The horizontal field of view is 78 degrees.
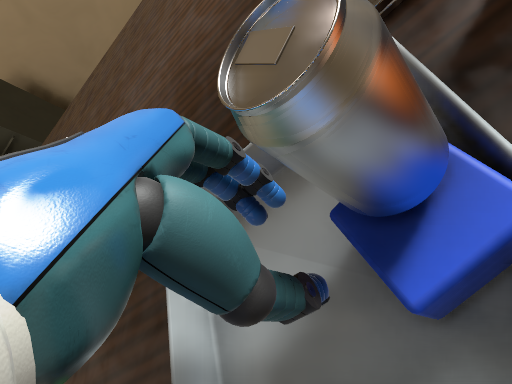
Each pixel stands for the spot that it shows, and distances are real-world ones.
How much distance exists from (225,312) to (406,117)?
91 millimetres

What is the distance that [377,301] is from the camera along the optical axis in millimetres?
202

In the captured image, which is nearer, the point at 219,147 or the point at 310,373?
the point at 219,147

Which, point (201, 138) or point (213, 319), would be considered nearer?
point (201, 138)

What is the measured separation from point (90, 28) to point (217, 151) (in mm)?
2660

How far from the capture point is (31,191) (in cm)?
6.0

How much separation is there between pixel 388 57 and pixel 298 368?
207 millimetres

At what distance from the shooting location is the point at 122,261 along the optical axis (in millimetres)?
69

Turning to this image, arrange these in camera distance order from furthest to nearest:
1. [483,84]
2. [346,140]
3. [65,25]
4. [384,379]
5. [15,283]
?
1. [65,25]
2. [483,84]
3. [384,379]
4. [346,140]
5. [15,283]

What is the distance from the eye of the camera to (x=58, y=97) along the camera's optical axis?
2.58m

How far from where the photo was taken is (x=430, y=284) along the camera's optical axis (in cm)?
14.6

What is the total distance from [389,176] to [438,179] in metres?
0.04

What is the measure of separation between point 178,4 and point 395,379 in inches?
30.96

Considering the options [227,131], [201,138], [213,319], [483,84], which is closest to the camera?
[201,138]

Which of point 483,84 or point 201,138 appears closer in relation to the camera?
point 201,138

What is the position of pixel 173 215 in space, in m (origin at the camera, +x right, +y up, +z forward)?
(-0.022, -0.006, 0.083)

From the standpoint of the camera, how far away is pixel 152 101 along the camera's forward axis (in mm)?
604

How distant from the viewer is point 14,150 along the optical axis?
2.12 m

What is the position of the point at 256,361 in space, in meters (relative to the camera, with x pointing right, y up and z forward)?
(0.000, -0.132, 0.246)

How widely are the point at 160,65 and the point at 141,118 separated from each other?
0.61 m

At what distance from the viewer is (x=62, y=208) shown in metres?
0.06

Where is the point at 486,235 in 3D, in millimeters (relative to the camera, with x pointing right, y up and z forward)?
(101, -19, 138)

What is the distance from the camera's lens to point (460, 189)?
0.497ft
